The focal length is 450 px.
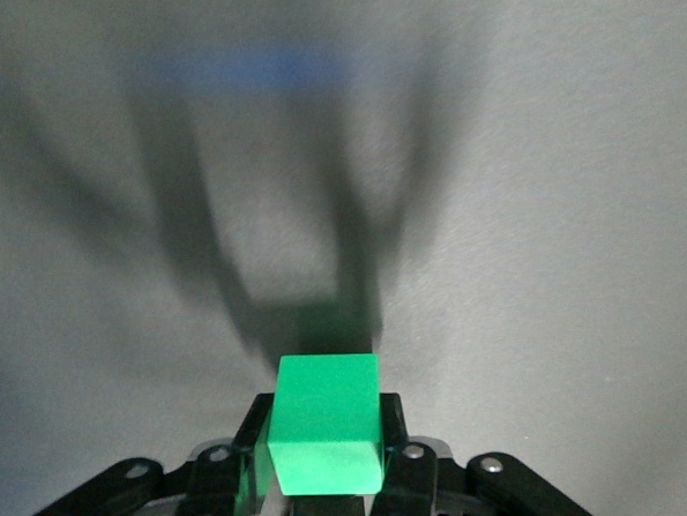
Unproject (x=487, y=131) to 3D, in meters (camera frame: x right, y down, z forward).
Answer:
(0.039, -0.034, 0.120)

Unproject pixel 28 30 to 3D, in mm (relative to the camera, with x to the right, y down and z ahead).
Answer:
(-73, -53, 107)

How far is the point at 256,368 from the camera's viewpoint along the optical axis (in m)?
0.174

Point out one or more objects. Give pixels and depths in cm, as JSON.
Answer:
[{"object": "green cube", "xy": [328, 421], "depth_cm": 13.9}]

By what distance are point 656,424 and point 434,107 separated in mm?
186

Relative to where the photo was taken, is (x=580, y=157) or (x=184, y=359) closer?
(x=580, y=157)

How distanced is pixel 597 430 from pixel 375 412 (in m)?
0.127

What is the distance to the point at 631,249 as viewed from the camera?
0.468ft

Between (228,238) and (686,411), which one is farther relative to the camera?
(686,411)

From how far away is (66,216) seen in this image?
135mm

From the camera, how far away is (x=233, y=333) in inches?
6.40

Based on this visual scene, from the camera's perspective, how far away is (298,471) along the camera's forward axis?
0.142m

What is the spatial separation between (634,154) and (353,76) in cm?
8.2

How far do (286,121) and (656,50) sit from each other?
0.094 metres

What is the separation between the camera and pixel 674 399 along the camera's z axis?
18.8cm

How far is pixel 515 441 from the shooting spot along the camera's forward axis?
8.07 inches

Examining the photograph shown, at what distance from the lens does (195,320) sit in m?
0.159

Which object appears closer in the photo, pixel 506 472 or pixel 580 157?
pixel 506 472
